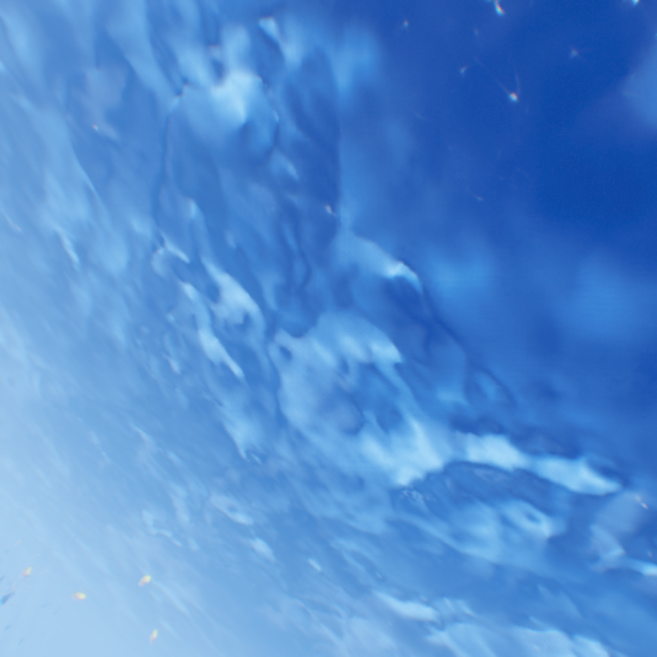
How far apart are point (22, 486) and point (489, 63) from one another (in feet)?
147

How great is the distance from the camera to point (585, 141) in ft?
23.1

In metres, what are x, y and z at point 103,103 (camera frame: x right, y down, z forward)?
(-5.52, -5.42, 12.10)

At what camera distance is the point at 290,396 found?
13.3 m

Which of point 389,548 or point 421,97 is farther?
point 389,548

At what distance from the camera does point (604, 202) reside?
720 centimetres

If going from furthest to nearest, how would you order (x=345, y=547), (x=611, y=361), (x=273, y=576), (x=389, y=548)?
(x=273, y=576)
(x=345, y=547)
(x=389, y=548)
(x=611, y=361)

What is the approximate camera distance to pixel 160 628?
3616cm

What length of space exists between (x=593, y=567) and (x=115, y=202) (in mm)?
15509

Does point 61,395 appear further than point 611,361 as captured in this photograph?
Yes

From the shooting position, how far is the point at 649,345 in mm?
7645

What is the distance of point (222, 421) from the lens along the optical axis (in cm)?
1589

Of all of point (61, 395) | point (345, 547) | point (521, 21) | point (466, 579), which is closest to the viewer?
point (521, 21)

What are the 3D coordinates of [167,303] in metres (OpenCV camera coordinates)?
(-4.96, -0.68, 14.48)

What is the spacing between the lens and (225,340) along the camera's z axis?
13.7m

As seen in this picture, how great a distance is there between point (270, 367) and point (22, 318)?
14460 millimetres

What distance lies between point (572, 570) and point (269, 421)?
358 inches

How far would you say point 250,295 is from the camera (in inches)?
484

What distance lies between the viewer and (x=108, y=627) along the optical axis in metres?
49.6

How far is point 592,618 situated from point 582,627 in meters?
0.54

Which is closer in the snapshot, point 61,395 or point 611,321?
point 611,321

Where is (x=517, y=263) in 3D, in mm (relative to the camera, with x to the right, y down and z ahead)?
(3289, -1090, 8262)

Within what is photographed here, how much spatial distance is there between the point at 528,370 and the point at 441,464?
3614mm
